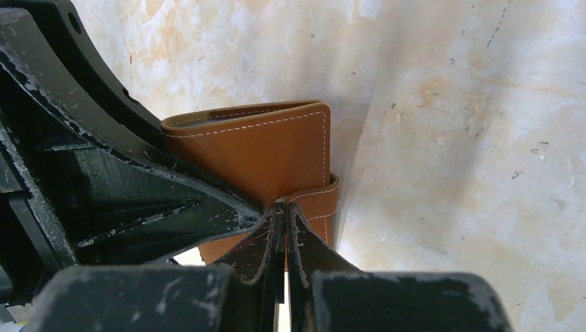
Q1. Which one is deeper in the image, the spot at <562, 118> or the spot at <458, 169>?
(A) the spot at <458, 169>
(B) the spot at <562, 118>
A1. (A)

Q2. Which one is deeper in the image, the spot at <341, 209> or the spot at <458, 23>?
(A) the spot at <458, 23>
(B) the spot at <341, 209>
A2. (B)

Q3. Which one is deeper in the image, the spot at <94, 48> or the spot at <450, 195>?
(A) the spot at <450, 195>
(B) the spot at <94, 48>
A3. (A)

Q4. how about the spot at <571, 65>, is it farther than 6 cm from the camera
(A) Yes
(B) No
A4. (A)

Q5. Give the 3D distance separating the spot at <341, 209> and the spot at <458, 23>.
(A) 11 cm
(B) 6 cm
(C) 3 cm
A5. (A)

Q6. Measure the straight-line distance from the spot at <94, 48> to the spot at <571, 65>.
(A) 34 cm
(B) 18 cm
(C) 10 cm
(D) 64 cm
A6. (B)

